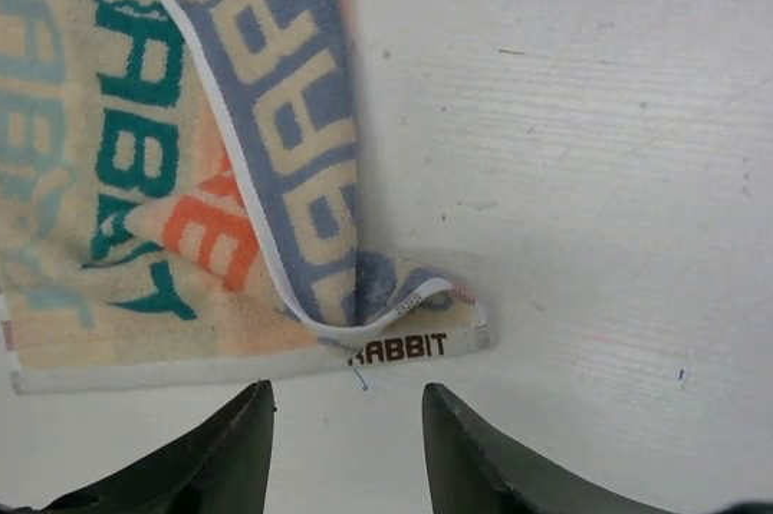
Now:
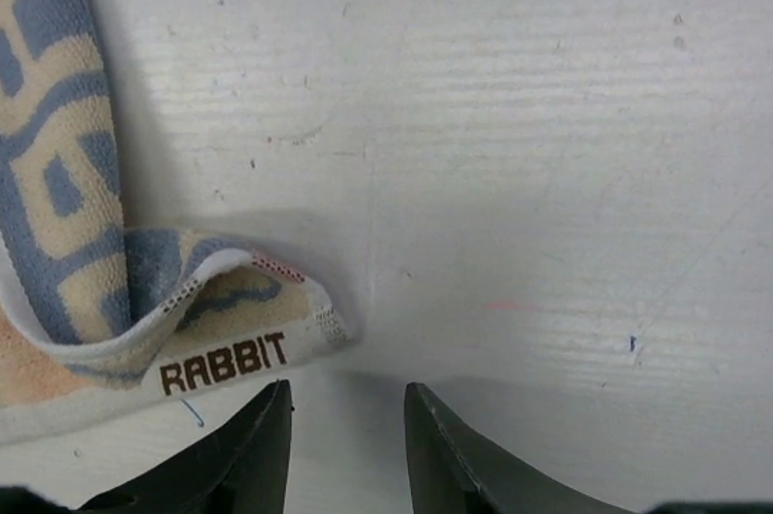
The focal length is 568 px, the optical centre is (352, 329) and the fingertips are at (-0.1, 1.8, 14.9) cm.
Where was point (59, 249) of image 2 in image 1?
[318, 259]
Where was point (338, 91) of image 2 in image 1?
[513, 181]
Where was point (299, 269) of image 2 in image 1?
[474, 296]
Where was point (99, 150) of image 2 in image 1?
[351, 196]
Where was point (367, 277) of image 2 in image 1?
[509, 306]
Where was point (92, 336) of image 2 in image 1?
[333, 320]
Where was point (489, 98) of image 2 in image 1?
[614, 203]
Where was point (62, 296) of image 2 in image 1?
[314, 291]
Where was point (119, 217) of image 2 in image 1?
[356, 243]
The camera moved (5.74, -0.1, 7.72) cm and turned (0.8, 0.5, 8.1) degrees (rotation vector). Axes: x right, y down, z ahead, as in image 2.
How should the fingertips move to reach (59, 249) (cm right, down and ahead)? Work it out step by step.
In image 1: (318, 259)
Lens distortion: small
Corrected for the turn = (318, 259) rotated by (-0.8, -0.5, -8.1) degrees = (304, 273)
Parallax in x = 304 - 59 = 245 px
Pixels from centre = 304 - 352 = -48 px
Depth = (focal length * move right - pixels from centre * move ahead) / parallax = (568 * 5.74 - (-48) * 7.72) / 245 = (3260.32 - (-370.56)) / 245 = 3630.88 / 245 = 14.8 cm
Right of the camera = (x - centre x) * depth / focal length = (59 - 352) * 14.8 / 568 = -7.6 cm
Down from the camera = (y - centre y) * depth / focal length = (249 - 329) * 14.8 / 568 = -2.1 cm
Offset = (right, down, depth) - fingertips = (-7.6, -2.1, 14.8) - (-0.1, 1.8, 14.9) = (-7.5, -3.9, -0.1) cm
Between the fingers? no
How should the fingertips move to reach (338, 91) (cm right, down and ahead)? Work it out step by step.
In image 1: (513, 181)
Lens distortion: small
Corrected for the turn = (513, 181) rotated by (-0.8, -0.5, -8.1) degrees = (485, 169)
Parallax in x = 485 - 338 = 147 px
Pixels from centre = 485 - 352 = 133 px
Depth = (focal length * move right - pixels from centre * move ahead) / parallax = (568 * 5.74 - 133 * 7.72) / 147 = (3260.32 - 1026.76) / 147 = 2233.56 / 147 = 15.2 cm
Right of the camera = (x - centre x) * depth / focal length = (338 - 352) * 15.2 / 568 = -0.4 cm
Down from the camera = (y - centre y) * depth / focal length = (91 - 329) * 15.2 / 568 = -6.4 cm
Offset = (right, down, depth) - fingertips = (-0.4, -6.4, 15.2) - (-0.1, 1.8, 14.9) = (-0.3, -8.2, 0.3) cm
Between the fingers? no
